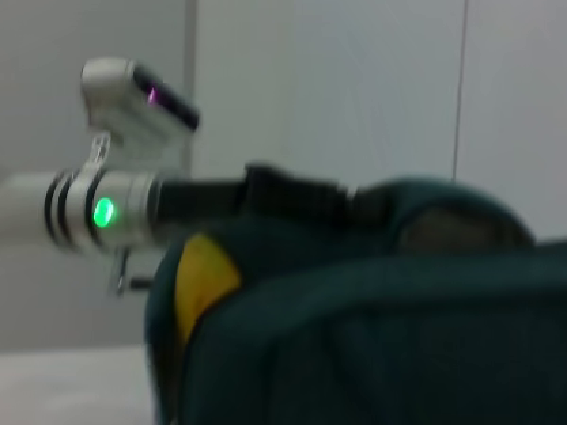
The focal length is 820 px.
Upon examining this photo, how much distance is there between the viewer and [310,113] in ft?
3.38

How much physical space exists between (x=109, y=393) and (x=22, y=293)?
30.63 inches

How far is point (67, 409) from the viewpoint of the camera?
66.6cm

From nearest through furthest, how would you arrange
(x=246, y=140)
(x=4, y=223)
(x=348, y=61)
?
(x=4, y=223), (x=348, y=61), (x=246, y=140)

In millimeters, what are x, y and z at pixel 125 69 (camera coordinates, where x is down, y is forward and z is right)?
(-92, 530, -101)

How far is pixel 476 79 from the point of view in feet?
2.52

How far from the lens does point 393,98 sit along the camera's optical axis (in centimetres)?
87.8

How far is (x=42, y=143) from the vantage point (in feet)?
4.51

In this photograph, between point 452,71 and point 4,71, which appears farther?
point 4,71

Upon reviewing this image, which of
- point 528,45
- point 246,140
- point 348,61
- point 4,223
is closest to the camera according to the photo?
point 4,223

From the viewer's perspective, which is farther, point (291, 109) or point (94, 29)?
point (94, 29)

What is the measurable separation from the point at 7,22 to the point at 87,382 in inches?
30.84

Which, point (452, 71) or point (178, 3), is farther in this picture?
point (178, 3)

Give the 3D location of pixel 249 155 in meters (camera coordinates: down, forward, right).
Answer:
(-0.084, 1.205, -0.050)

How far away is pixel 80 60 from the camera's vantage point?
1363 mm

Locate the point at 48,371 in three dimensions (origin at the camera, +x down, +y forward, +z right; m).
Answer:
(0.149, 0.761, -0.220)

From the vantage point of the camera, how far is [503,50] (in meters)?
0.74

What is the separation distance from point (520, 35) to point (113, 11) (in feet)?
2.69

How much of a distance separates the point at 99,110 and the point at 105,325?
1.01 m

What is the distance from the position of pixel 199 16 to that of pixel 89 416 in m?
0.86

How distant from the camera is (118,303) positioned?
1.48m

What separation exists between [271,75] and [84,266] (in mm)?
543

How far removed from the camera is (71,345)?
4.857 feet
